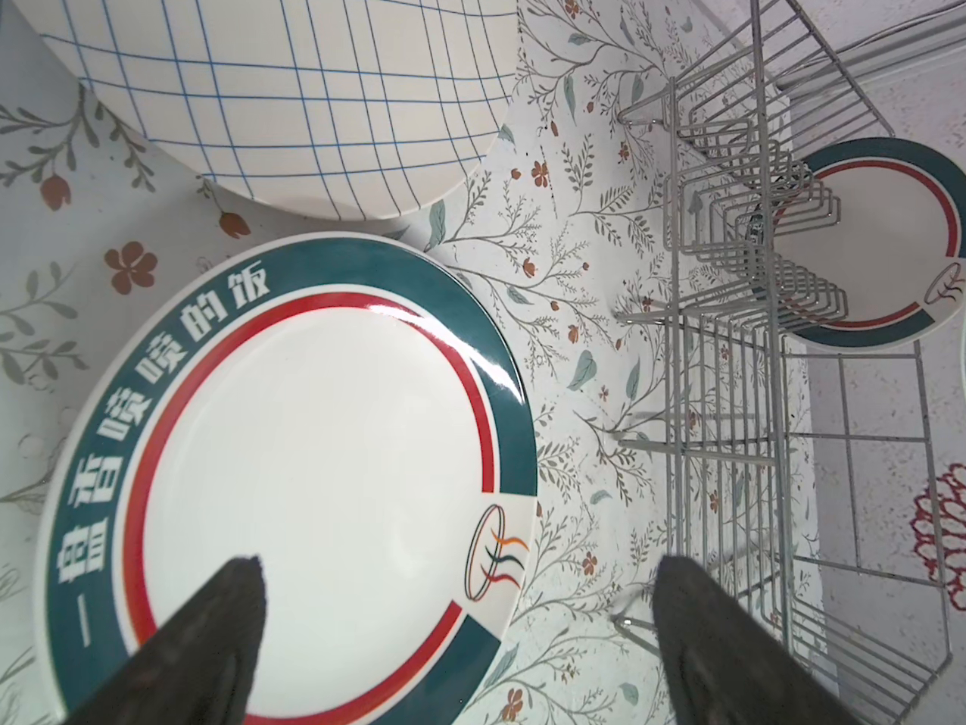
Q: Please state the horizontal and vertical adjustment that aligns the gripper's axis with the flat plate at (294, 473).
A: Left by 69mm, then down by 64mm
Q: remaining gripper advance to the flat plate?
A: ~90mm
